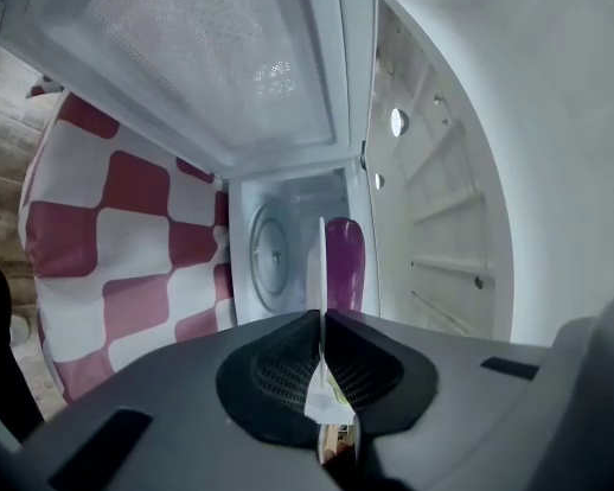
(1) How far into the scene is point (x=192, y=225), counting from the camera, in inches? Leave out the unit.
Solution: 9.1
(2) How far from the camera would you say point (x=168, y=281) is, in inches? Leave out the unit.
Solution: 7.2
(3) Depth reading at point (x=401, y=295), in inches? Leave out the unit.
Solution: 199.8
